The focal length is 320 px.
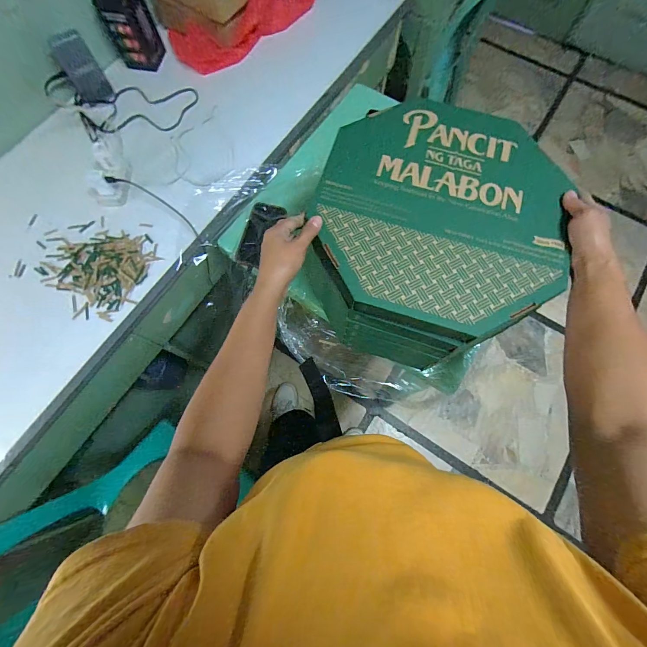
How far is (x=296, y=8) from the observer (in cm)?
90.1

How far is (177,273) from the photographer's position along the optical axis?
70.5 centimetres

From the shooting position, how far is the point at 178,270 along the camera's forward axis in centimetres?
70.1

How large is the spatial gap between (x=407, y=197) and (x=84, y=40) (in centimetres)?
88.4

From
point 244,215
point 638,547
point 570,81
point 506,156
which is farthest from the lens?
point 570,81

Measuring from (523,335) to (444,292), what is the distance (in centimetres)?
115.9

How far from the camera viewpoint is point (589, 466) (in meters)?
0.29

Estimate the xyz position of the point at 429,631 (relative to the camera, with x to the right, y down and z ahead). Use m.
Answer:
(0.054, 0.156, 0.162)

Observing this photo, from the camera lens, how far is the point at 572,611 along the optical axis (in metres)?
0.17

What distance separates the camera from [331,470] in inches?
9.74

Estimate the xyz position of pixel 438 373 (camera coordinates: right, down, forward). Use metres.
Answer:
(0.227, 0.099, 0.634)

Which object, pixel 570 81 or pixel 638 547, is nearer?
pixel 638 547

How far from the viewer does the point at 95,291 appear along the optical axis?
2.198ft

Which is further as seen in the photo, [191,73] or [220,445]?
[191,73]

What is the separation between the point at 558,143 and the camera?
1.71 metres

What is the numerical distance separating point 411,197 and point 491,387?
1089 mm

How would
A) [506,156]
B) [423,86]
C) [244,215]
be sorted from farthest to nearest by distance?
[423,86] > [244,215] > [506,156]

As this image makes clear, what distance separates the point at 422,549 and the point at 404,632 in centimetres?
5.2

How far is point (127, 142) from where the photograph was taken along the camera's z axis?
769mm

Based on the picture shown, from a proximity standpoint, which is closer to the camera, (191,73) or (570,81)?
(191,73)

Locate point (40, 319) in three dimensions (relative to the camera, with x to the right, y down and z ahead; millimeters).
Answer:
(-824, -12, 932)

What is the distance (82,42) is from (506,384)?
1.67 metres

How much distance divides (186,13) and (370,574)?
1.19 meters
